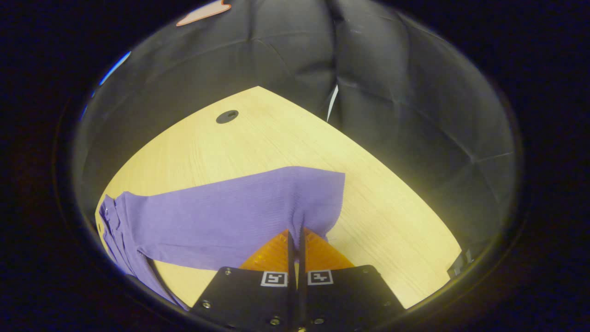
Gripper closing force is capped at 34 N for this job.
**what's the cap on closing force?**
34 N

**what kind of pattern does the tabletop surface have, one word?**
Woodgrain

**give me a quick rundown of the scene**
Wide-angle view of a light wood table with a piece of purple fabric lying across it. The gripper's orange-tipped jaws are at the bottom, right by the fabric. Dark material fills the background behind the table.

**Could you work out the distance between the wooden table located at (258, 138) and the spot at (414, 178)?**
About 0.549 m.

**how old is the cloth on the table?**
Can't tell the cloth's age from a photo.

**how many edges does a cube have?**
12 edges

